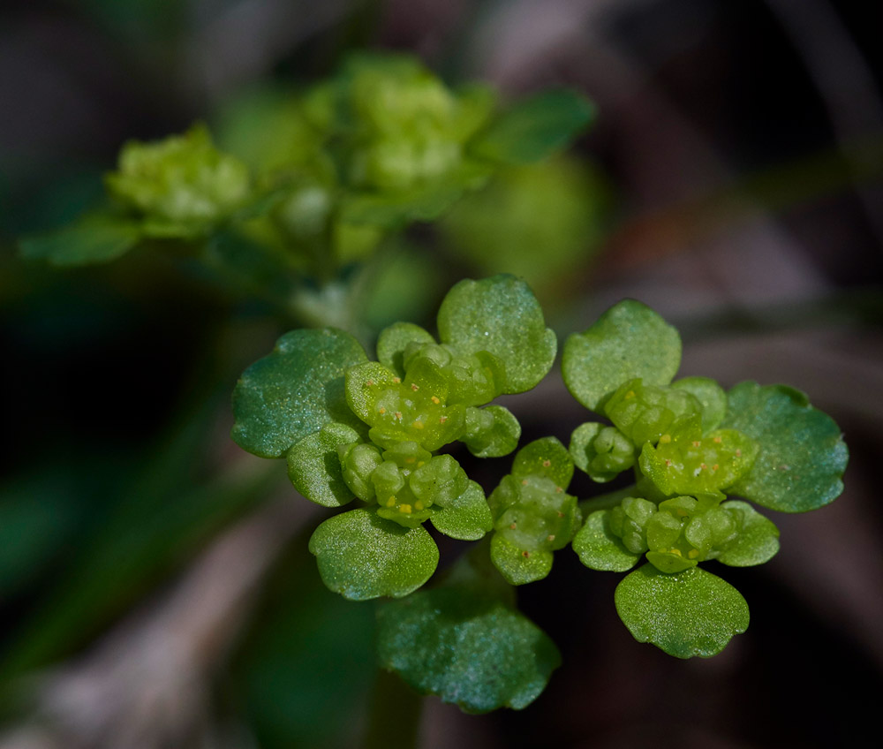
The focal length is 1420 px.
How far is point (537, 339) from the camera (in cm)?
8.2
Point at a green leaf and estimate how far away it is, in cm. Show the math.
Location: (465, 649)
Endpoints: (377, 623), (550, 672)
Span in the image = √((550 − 377)² + (672 − 623)²) = 180 px
Physical span ≈ 1.0 cm
Distance = focal length × physical span ÷ span in the image = 1420 × 1.0 ÷ 180 = 7.9 cm
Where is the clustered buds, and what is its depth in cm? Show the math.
Location: (179, 183)
Endpoints: (105, 179), (250, 185)
Span in the image = √((250 − 105)² + (185 − 179)²) = 145 px
Physical span ≈ 1.0 cm
Distance = focal length × physical span ÷ span in the image = 1420 × 1.0 ÷ 145 = 9.8 cm
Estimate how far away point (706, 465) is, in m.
0.08
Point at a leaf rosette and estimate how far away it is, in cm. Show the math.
Location: (396, 427)
Endpoints: (312, 548), (532, 294)
Span in the image = √((532 − 312)² + (548 − 294)²) = 336 px
Physical span ≈ 1.9 cm
Distance = focal length × physical span ÷ span in the image = 1420 × 1.9 ÷ 336 = 8.0 cm
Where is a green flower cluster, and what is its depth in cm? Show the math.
Location: (318, 173)
Endpoints: (22, 248), (587, 102)
Span in the image = √((587 − 22)² + (248 − 102)²) = 584 px
Physical span ≈ 4.4 cm
Distance = focal length × physical span ÷ span in the image = 1420 × 4.4 ÷ 584 = 10.7 cm
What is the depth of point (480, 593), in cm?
8.4
